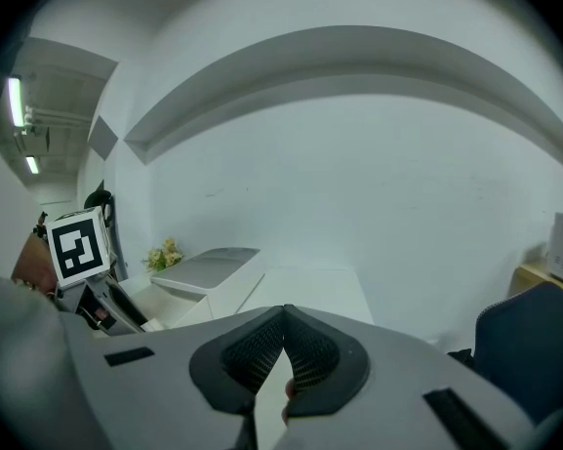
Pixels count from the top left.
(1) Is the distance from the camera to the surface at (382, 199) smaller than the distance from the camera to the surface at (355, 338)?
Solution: no
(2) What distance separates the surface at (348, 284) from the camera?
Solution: 13.6 inches
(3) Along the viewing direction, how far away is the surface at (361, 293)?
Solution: 11.7 inches
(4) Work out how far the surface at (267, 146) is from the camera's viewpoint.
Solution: 18.1 inches
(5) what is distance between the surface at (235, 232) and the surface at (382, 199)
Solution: 19.8 inches
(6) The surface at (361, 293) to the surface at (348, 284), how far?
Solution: 1.9 inches
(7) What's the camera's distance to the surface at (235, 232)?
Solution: 21.1 inches
